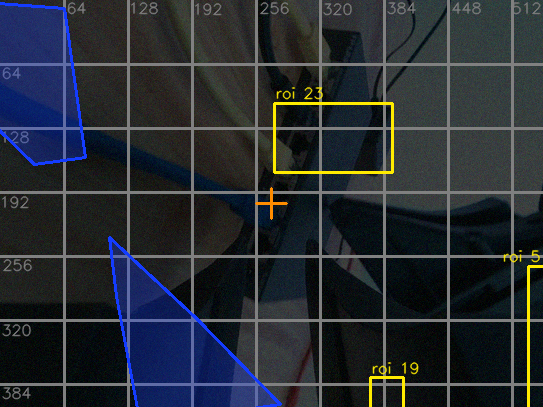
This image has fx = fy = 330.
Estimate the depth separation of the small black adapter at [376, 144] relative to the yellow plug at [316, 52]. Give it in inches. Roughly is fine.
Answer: roughly 6 inches
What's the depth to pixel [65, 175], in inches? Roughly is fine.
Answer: roughly 3 inches
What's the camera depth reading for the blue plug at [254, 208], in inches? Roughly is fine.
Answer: roughly 6 inches
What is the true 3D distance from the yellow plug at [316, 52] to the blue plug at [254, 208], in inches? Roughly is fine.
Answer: roughly 3 inches
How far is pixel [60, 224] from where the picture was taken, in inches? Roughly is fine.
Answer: roughly 3 inches
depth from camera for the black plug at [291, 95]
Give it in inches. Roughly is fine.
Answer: roughly 6 inches
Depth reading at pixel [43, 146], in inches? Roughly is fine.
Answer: roughly 3 inches
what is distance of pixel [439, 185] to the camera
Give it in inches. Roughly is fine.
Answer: roughly 30 inches
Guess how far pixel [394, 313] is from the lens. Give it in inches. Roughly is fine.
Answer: roughly 3 inches
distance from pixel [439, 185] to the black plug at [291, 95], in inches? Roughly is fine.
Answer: roughly 27 inches
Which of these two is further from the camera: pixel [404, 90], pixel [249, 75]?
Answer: pixel [404, 90]
